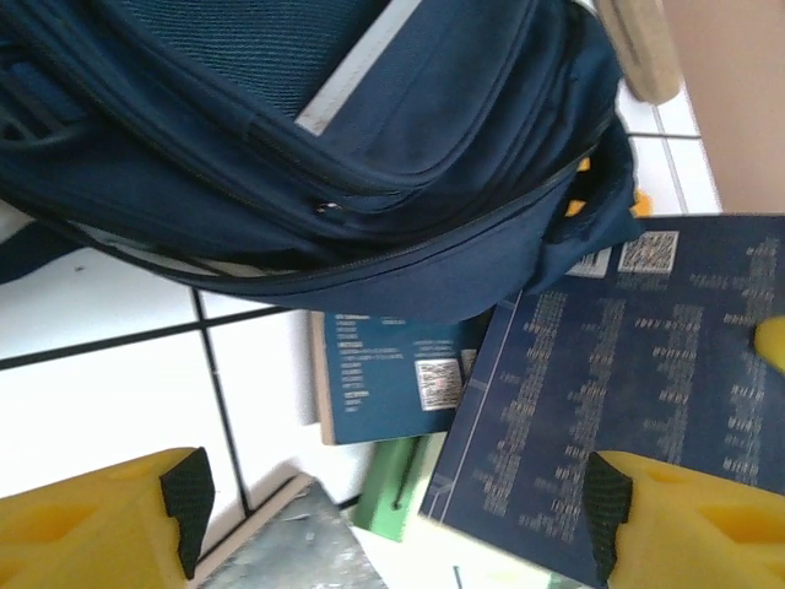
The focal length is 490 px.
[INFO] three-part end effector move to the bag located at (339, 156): 1.9 cm left, 4.2 cm up and 9.9 cm forward
